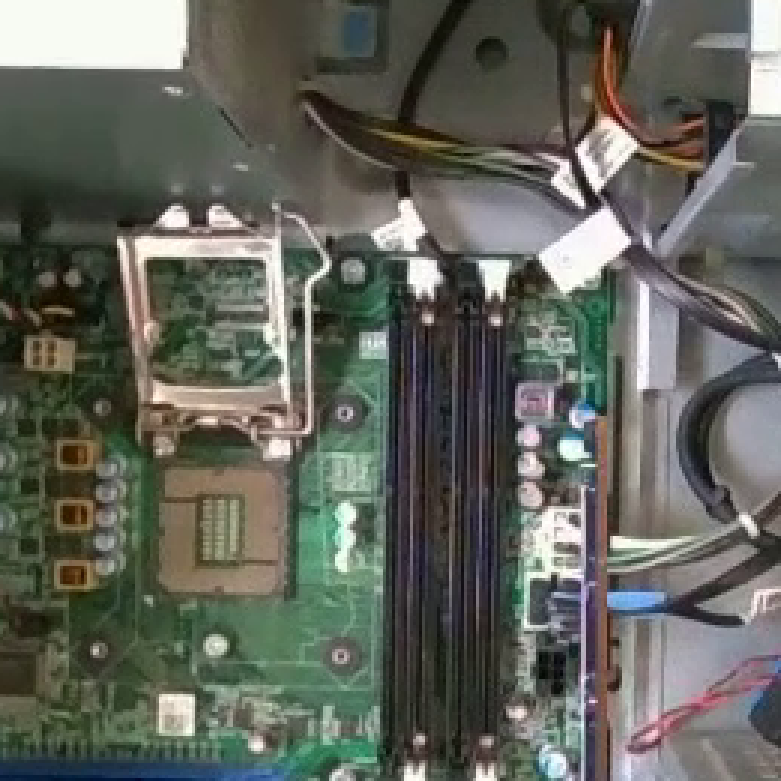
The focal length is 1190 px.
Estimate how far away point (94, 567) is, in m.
0.362
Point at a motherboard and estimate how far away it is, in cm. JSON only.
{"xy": [201, 713], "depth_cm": 36.8}
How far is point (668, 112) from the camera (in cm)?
36.0
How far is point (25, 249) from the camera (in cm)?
36.2
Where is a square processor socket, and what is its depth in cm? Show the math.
Position in the image: (222, 516)
Opposite edges: (157, 531), (288, 531)
Size in pixels = 288 - 157 = 131 px
Real size ≈ 4.1 cm
Distance from the camera = focal length · real size / size in pixels = 1190 · 4.1 / 131 = 37.2 cm
